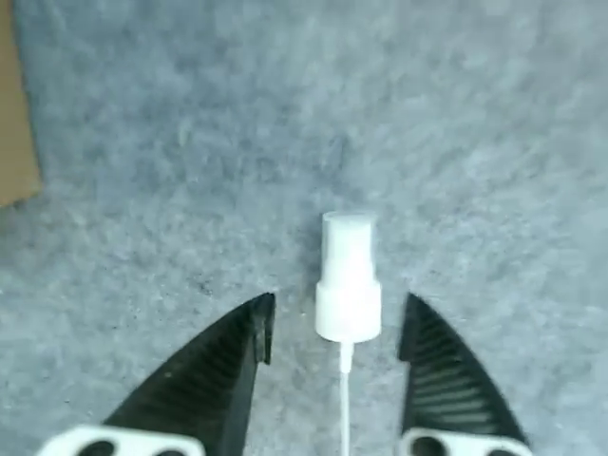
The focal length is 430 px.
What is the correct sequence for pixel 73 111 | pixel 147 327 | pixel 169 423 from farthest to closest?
pixel 147 327
pixel 73 111
pixel 169 423

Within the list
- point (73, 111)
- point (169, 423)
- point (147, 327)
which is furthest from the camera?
point (147, 327)

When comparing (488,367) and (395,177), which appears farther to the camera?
(488,367)

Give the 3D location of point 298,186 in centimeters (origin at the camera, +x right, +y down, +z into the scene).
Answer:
(-0.6, -1.4, 14.6)

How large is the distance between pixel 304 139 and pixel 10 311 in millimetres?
124

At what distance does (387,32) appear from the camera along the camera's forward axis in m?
0.13

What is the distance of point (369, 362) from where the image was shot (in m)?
0.17

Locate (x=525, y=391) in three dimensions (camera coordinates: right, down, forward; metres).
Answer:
(0.088, 0.068, 0.180)

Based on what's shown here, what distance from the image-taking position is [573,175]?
0.15 meters

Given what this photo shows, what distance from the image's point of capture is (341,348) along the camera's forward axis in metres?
0.17

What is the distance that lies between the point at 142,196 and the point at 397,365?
116 millimetres

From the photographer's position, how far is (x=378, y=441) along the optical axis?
185 millimetres

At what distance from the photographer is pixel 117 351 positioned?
0.16m

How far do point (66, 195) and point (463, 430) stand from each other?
137mm

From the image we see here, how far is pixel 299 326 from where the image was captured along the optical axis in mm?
165

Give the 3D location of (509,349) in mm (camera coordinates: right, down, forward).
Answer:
(78, 48, 172)

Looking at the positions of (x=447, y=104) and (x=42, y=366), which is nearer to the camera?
(x=447, y=104)

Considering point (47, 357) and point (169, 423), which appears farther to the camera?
point (47, 357)

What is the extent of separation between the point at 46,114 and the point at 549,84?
0.527ft

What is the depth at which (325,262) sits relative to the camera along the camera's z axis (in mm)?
147

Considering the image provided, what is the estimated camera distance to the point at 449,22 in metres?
0.13

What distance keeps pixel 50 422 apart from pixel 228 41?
0.534 ft

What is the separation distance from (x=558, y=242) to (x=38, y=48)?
18.5cm
